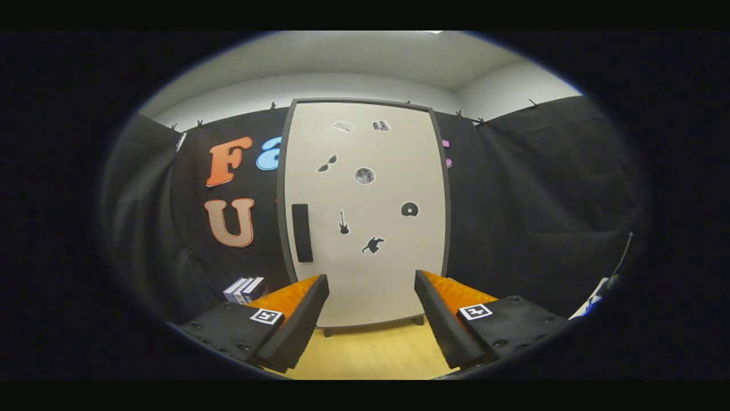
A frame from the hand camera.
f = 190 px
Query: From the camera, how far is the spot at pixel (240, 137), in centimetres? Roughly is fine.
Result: I'd estimate 79 cm.
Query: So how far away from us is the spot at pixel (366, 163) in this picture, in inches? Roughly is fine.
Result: The depth is 15 in.
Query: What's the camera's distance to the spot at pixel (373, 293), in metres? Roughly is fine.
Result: About 0.41 m.
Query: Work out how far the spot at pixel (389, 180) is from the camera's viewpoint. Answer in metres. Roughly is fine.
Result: Looks like 0.39 m.
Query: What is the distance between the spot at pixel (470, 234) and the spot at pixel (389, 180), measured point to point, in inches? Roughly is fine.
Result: About 35 in apart.
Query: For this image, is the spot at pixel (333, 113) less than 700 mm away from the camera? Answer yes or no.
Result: Yes.
